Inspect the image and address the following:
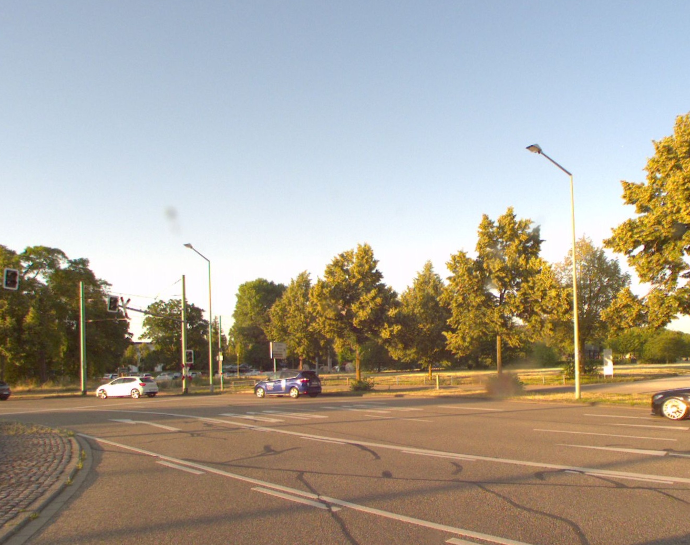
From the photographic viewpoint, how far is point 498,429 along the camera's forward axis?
1173cm

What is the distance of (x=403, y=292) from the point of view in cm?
3871

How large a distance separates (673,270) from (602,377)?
14068 millimetres

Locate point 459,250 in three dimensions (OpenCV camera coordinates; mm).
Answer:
(5516, -954, 24673)

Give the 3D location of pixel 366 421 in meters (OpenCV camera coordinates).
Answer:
(0.63, 4.24, 14.18)

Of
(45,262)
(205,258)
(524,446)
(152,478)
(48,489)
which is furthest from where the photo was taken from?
(45,262)

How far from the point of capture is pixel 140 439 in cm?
1133

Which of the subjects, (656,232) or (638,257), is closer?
(656,232)

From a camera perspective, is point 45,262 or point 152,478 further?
point 45,262

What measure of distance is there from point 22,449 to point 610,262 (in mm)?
32059

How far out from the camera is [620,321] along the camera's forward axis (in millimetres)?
19540

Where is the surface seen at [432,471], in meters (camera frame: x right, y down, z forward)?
(1.28, 2.85, 7.01)

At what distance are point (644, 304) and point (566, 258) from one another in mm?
12374

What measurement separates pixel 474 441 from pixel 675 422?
654 cm

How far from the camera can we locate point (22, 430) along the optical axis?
13.1 metres

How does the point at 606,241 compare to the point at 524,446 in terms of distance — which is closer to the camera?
the point at 524,446

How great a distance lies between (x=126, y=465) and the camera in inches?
312

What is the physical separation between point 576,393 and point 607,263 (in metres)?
11.4

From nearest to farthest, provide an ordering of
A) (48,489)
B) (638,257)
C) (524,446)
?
(48,489)
(524,446)
(638,257)

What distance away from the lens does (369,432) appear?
11.6 m

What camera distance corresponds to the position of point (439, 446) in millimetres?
9326

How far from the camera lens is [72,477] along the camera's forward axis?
6941mm

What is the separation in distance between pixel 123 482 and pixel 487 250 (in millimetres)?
23747
